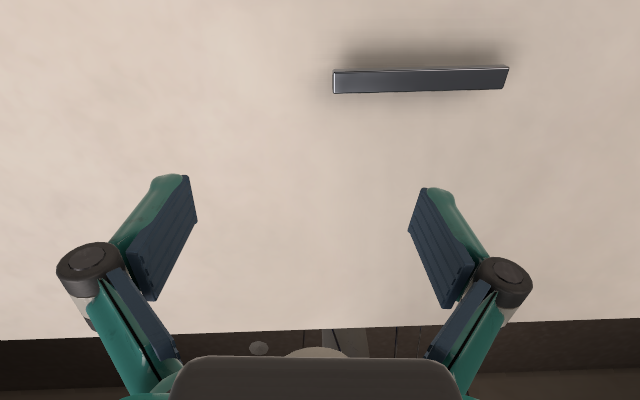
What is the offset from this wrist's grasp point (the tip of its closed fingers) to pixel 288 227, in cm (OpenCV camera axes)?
(-3.2, 3.2, 23.5)

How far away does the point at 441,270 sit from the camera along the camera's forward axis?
0.11m

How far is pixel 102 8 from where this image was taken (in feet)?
0.77

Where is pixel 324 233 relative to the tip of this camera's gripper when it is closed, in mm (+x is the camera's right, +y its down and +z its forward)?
(12, 40, 242)

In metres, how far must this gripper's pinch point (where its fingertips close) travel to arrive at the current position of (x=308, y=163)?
0.19

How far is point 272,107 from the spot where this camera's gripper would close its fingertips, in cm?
17.5

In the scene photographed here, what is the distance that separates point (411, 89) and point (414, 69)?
0.050 ft

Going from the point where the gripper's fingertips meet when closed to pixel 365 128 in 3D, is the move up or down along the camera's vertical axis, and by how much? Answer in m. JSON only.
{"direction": "up", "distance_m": 0.071}

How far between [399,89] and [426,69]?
0.080 feet

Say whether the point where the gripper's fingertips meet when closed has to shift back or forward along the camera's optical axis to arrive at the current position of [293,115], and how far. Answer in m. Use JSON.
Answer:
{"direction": "forward", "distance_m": 0.153}

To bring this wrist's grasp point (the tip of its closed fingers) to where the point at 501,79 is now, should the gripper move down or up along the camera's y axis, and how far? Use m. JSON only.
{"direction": "up", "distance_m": 0.098}

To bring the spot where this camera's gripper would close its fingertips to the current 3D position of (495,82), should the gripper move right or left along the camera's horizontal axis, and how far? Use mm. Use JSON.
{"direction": "right", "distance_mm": 147}

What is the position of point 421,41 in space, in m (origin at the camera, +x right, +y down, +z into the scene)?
(0.084, -0.131, 0.255)

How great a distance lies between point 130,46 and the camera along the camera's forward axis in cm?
25.1

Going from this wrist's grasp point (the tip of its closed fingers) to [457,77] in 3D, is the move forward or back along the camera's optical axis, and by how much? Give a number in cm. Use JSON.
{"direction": "forward", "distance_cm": 10.9}

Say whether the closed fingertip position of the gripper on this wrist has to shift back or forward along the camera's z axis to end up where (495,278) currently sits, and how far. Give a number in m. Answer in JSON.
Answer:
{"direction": "back", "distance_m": 0.045}

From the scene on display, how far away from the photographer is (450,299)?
4.22 inches

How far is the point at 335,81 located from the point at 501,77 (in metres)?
0.13

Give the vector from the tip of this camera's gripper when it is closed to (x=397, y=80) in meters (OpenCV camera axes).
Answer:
(0.068, -0.096, 0.109)

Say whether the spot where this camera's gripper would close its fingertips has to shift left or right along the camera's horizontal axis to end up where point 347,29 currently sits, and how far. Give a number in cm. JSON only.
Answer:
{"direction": "right", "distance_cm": 2.8}
